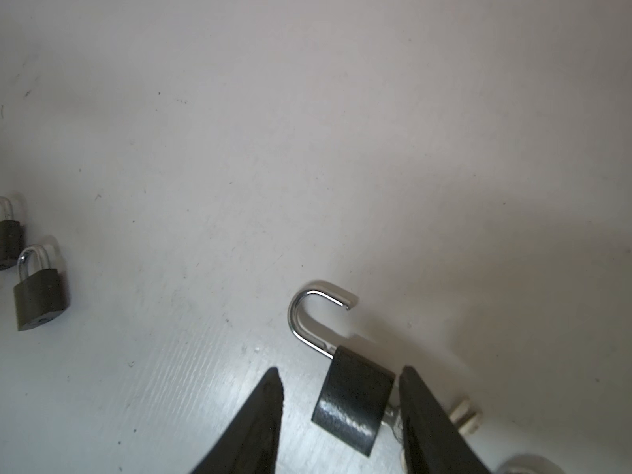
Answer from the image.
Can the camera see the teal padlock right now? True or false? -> false
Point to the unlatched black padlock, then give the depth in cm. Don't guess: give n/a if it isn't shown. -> column 353, row 407, 11.7cm
